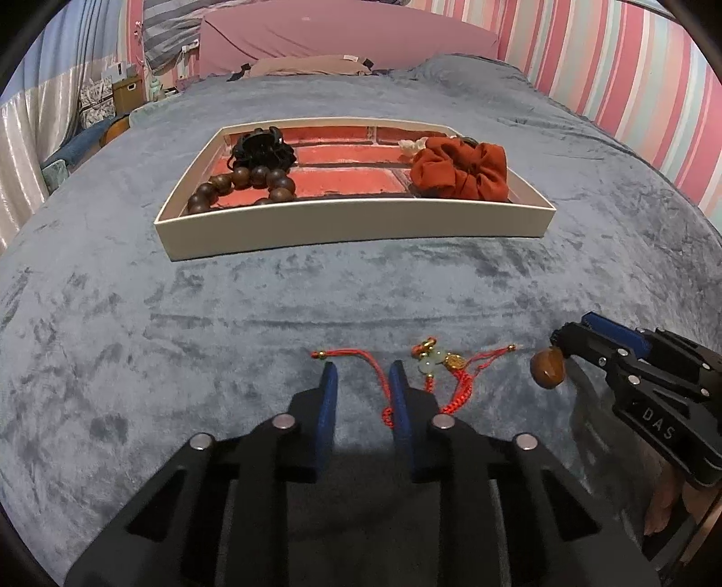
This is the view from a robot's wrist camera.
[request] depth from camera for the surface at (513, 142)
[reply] 49.2 centimeters.
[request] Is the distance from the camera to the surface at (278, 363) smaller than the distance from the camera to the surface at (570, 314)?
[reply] Yes.
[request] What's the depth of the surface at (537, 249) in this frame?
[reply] 21.5 centimeters.
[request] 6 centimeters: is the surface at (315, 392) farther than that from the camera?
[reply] Yes.
